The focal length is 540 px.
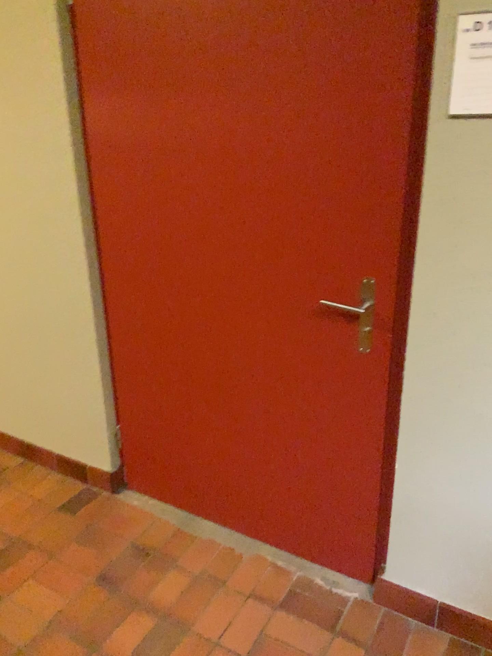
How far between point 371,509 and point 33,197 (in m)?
1.69

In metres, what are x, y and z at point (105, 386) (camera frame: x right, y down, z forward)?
(-0.58, 0.27, 2.24)

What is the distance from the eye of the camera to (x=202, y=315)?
1.88 meters

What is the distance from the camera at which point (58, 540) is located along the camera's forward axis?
2.06 meters

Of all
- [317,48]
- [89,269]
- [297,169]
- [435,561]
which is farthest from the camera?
[89,269]

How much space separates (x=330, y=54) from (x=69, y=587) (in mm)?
1847

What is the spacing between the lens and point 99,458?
7.83 ft

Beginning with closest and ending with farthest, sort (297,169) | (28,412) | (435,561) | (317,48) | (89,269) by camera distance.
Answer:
1. (317,48)
2. (297,169)
3. (435,561)
4. (89,269)
5. (28,412)

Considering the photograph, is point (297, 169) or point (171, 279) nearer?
point (297, 169)

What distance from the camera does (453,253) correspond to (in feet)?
4.45

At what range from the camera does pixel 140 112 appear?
176cm

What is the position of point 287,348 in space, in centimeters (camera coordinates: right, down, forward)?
(13, 9, 175)

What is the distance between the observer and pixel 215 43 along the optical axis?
155 centimetres

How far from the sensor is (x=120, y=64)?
174 centimetres

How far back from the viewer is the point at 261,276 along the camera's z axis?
1712 mm

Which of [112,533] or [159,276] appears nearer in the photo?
[159,276]

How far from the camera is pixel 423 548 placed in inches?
65.9

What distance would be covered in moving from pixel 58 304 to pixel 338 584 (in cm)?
150

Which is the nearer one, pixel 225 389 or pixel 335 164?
pixel 335 164

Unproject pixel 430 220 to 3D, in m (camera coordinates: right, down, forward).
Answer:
(0.47, -0.26, 1.39)

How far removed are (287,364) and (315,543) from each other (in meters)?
0.68

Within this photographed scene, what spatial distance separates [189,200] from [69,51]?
25.5 inches

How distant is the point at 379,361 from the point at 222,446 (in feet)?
2.41
